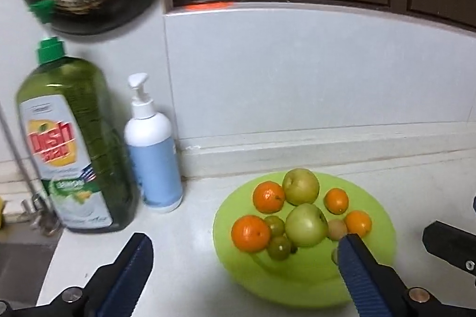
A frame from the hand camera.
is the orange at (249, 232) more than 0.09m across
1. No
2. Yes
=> 1. No
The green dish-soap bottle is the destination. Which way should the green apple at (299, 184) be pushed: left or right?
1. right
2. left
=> 2. left
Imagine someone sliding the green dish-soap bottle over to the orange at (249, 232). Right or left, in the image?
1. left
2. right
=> 2. right
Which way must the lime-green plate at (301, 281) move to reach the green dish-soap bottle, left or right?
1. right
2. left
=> 2. left
